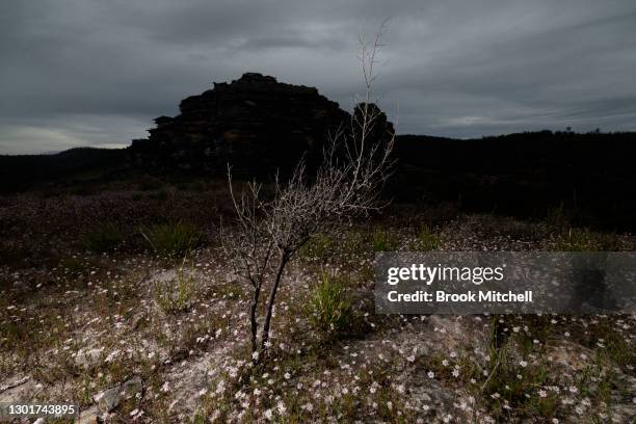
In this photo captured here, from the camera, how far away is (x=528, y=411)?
166 inches

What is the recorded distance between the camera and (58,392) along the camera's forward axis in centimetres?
484

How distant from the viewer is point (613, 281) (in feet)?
26.0

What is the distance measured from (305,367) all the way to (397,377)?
132cm

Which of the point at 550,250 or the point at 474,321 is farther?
the point at 550,250

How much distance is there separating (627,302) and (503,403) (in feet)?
16.2

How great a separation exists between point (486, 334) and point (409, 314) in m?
1.32

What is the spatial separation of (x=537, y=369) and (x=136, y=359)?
6.01 meters

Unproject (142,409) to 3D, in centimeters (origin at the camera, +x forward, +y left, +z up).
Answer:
(439, 224, -253)

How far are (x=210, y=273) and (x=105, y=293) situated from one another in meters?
2.24

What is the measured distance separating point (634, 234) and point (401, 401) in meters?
14.2

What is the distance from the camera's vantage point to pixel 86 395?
15.1ft

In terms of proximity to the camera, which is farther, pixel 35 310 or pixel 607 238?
pixel 607 238

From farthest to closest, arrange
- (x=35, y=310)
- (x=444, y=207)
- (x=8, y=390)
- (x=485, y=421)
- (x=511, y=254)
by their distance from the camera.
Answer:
1. (x=444, y=207)
2. (x=511, y=254)
3. (x=35, y=310)
4. (x=8, y=390)
5. (x=485, y=421)

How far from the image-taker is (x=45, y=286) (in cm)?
822

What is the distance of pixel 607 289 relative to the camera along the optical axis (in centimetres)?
750

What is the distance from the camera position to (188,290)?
740 centimetres

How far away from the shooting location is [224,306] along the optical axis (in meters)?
6.89

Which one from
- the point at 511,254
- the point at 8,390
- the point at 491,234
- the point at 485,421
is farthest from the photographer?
the point at 491,234

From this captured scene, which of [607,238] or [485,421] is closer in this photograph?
[485,421]

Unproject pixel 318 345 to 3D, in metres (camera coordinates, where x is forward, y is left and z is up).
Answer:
(5.46, -0.01, -2.12)

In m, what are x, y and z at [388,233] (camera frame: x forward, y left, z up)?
(11.20, -2.29, -0.69)

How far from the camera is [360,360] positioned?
5.18 m
